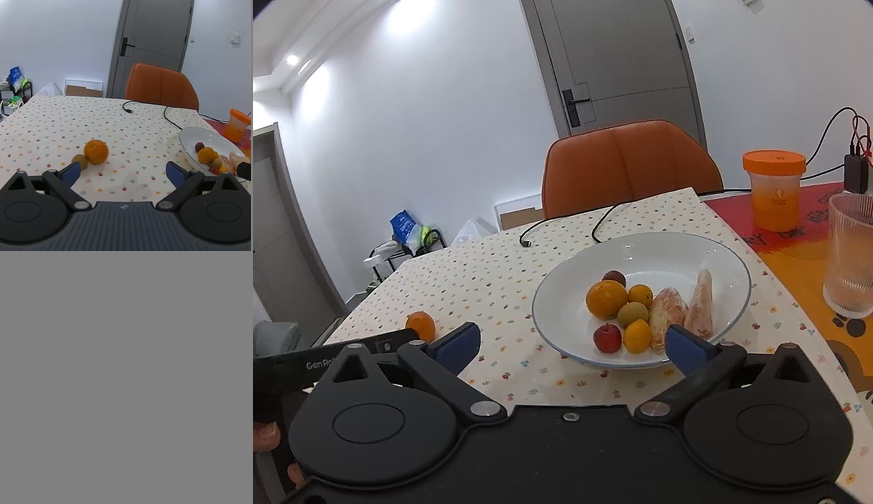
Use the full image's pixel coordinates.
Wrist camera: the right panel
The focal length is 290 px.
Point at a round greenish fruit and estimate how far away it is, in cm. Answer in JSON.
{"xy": [633, 314], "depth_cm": 24.0}
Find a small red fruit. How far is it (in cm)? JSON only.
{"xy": [606, 338], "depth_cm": 22.6}
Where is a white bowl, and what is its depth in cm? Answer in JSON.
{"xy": [660, 248], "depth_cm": 32.4}
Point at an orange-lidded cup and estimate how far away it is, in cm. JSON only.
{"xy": [774, 186], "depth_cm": 31.0}
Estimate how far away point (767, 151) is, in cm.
34.5
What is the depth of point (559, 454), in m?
0.044
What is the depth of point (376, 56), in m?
1.316
